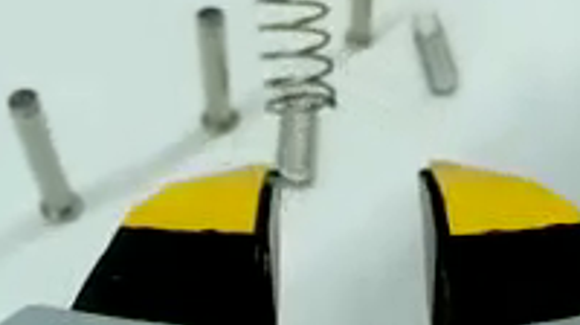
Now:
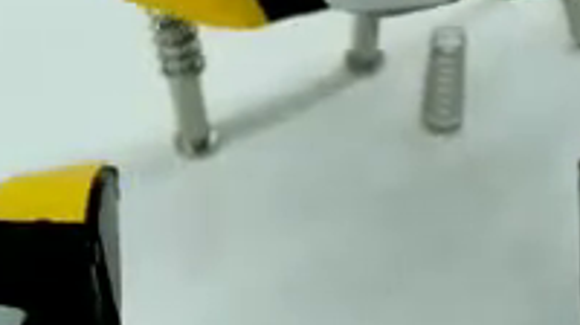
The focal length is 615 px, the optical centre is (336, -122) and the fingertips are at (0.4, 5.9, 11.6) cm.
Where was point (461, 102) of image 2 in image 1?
[314, 156]
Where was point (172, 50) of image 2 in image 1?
[26, 122]
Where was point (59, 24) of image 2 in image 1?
out of view
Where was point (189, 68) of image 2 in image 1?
[44, 138]
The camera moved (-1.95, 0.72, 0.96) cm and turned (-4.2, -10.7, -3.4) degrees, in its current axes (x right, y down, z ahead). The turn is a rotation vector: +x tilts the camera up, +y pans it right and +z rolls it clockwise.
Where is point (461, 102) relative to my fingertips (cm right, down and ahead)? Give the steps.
Match in image 1: (314, 156)
Lens distortion: too large to triangulate
Depth by eye: about 23.0 cm
Right of the camera: about 5.0 cm
Down from the camera: about 8.9 cm
Offset = (right, down, depth) - fingertips = (5.0, 8.9, 23.0) - (0.4, 5.9, 11.6) = (4.6, 3.0, 11.4) cm
Would the fingertips close on that exact spot? no
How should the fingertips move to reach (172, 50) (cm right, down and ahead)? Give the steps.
Match in image 1: (26, 122)
Lens distortion: too large to triangulate
Depth by eye: about 18.4 cm
Right of the camera: about -5.2 cm
Down from the camera: about 5.4 cm
Offset = (right, down, depth) - fingertips = (-5.2, 5.4, 18.4) - (0.4, 5.9, 11.6) = (-5.6, -0.5, 6.8) cm
Would the fingertips close on that exact spot? no
